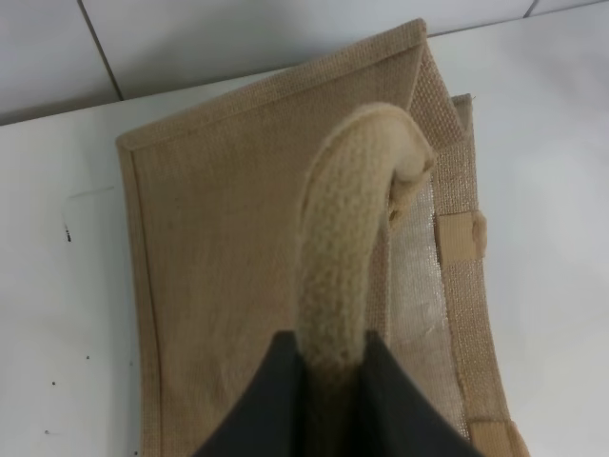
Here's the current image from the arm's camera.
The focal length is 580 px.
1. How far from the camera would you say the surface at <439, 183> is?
0.479 m.
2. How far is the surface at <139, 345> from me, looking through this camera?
0.465 m.
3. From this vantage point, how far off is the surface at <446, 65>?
0.551 m.
